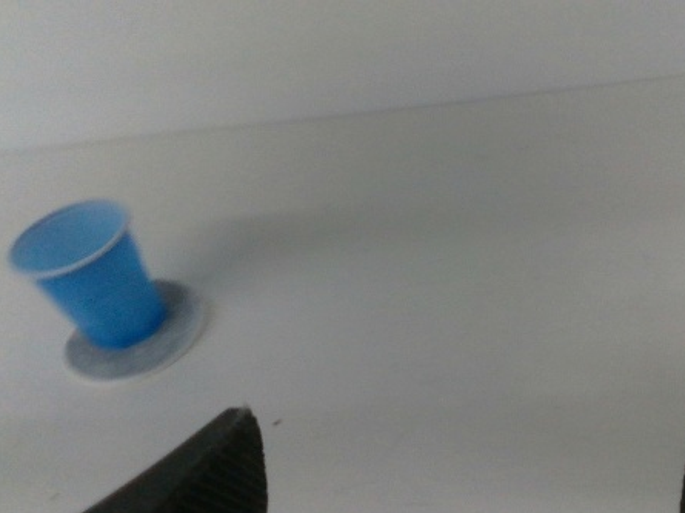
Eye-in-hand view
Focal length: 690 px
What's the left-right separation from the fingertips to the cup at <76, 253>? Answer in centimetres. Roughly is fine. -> 22 centimetres to the left or so.
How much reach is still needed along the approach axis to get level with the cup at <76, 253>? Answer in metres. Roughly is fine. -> 0.30 metres ahead.
